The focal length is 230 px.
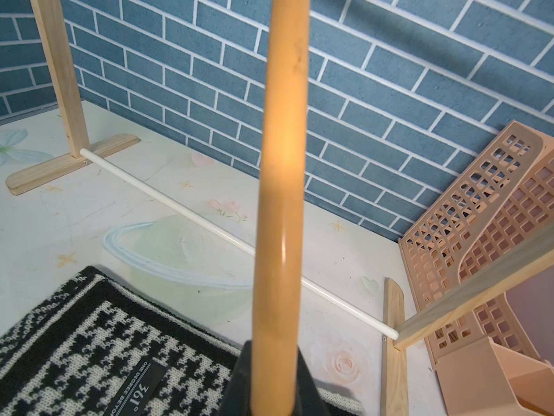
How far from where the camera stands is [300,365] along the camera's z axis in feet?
0.248

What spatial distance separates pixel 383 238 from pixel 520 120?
291mm

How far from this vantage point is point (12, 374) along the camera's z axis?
0.598 ft

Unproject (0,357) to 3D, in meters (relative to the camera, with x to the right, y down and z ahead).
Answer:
(-0.243, 0.122, 0.186)

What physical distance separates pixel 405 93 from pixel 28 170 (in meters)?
0.627

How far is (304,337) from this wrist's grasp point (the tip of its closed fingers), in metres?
0.261

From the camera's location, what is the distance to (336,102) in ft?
1.503

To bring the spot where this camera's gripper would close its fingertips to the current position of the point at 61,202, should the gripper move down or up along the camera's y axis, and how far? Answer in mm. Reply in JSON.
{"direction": "up", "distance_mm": 62}

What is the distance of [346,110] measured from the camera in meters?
0.462

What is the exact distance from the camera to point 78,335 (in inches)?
8.47

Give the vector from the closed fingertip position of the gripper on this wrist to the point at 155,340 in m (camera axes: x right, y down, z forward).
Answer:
(-0.124, 0.077, 0.142)

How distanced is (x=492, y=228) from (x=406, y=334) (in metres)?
0.277

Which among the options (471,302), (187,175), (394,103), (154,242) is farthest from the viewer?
(187,175)

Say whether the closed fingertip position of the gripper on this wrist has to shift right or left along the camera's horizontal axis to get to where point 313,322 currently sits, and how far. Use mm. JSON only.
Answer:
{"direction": "right", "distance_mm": 59}

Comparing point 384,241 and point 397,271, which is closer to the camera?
point 397,271

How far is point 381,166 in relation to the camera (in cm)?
50.2

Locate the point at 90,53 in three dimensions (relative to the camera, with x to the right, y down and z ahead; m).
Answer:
(-0.426, -0.326, 0.518)

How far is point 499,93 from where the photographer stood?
394mm

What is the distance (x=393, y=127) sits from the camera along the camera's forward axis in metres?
0.457

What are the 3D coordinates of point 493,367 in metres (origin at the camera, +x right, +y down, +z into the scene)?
(0.260, 0.179, 0.289)

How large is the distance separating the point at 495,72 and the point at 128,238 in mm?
603

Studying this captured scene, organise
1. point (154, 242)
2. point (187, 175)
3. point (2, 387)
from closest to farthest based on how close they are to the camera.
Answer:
point (2, 387), point (154, 242), point (187, 175)

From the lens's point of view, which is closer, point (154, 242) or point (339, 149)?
point (154, 242)

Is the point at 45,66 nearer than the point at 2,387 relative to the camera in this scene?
No

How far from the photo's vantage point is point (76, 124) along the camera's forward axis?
0.373m

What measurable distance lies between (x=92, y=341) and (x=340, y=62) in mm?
507

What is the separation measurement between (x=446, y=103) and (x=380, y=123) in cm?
10.2
